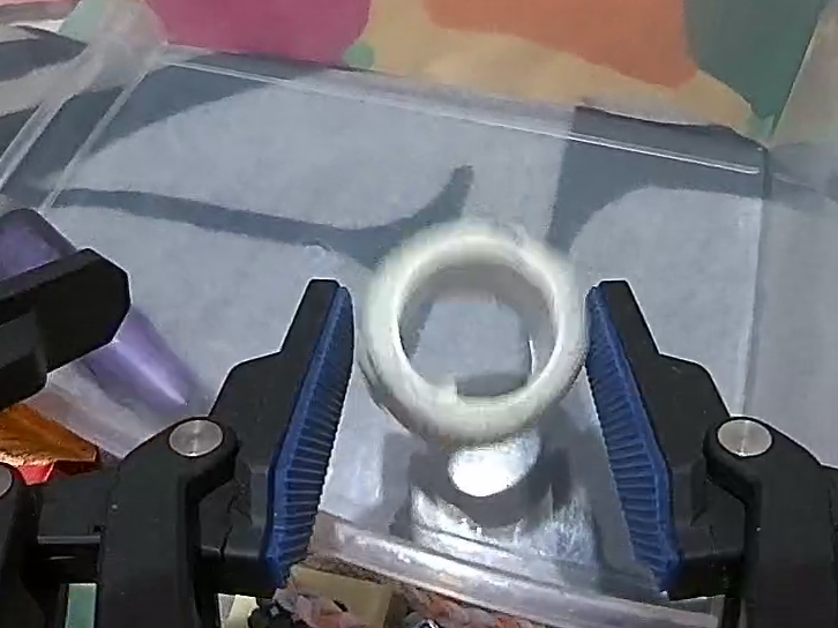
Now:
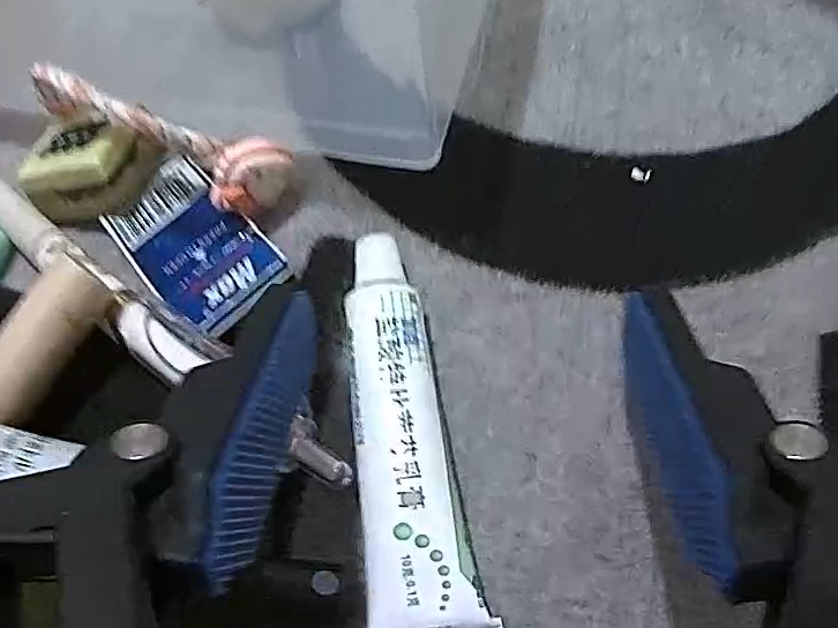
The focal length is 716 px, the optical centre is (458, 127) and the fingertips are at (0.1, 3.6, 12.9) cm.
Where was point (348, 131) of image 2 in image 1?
[625, 612]
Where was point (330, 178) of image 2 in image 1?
out of view
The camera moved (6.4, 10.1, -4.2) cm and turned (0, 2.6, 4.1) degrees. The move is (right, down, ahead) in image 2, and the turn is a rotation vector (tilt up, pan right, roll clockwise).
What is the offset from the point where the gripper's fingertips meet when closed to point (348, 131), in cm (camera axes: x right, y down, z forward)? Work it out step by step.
Same point in image 1: (625, 612)
Lens distortion: too large to triangulate
Depth by eye ≈ 16.5 cm
Right of the camera = (x − centre x) × depth / focal length = (348 − 458) × 16.5 / 716 = -2.5 cm
Down from the camera = (y − centre y) × depth / focal length = (131 − 127) × 16.5 / 716 = 0.1 cm
From the fingertips = (right, down, depth) − fingertips = (-2.5, 0.1, 16.5) − (0.1, 3.6, 12.9) = (-2.6, -3.5, 3.6) cm
If I closed now, would that point be between the fingertips? no
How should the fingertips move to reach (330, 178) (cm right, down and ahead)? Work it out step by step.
Same point in image 1: out of view, so can't triangulate
Depth by eye ≈ 17.1 cm
Right of the camera = (x − centre x) × depth / focal length = (330 − 458) × 17.1 / 716 = -3.1 cm
Down from the camera = (y − centre y) × depth / focal length = (178 − 127) × 17.1 / 716 = 1.2 cm
From the fingertips = (right, down, depth) − fingertips = (-3.1, 1.2, 17.1) − (0.1, 3.6, 12.9) = (-3.2, -2.4, 4.2) cm
If I closed now, would that point be between the fingertips? no
